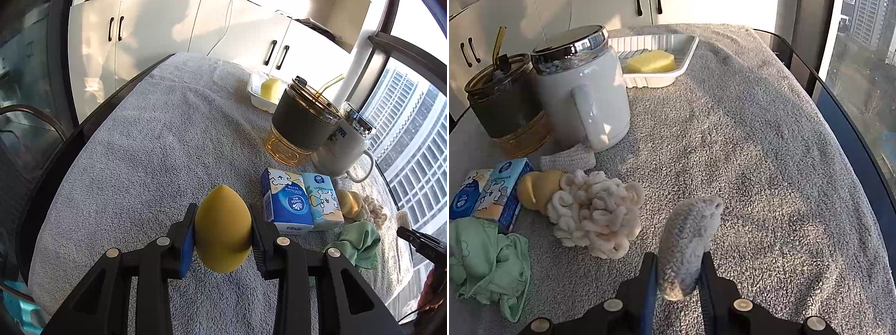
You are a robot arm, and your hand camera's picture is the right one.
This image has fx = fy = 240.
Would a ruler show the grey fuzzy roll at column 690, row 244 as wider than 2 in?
no
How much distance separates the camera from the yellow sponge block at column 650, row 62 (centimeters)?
31.6 cm
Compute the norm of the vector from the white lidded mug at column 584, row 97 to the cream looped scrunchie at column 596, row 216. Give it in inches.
3.7 in
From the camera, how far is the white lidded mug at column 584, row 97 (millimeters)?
171 mm
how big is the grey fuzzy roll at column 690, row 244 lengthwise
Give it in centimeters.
5.1 cm
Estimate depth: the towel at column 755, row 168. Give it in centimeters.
22.2 cm
